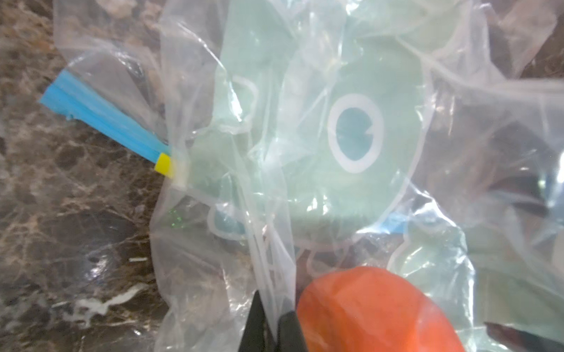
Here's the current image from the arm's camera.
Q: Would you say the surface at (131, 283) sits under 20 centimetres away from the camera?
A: Yes
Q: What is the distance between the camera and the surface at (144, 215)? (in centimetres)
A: 10.6
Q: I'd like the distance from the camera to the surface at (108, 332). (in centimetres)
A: 10.6
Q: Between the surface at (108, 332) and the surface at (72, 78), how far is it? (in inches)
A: 4.1
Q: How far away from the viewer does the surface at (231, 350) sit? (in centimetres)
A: 12.6
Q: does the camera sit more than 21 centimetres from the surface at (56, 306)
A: No
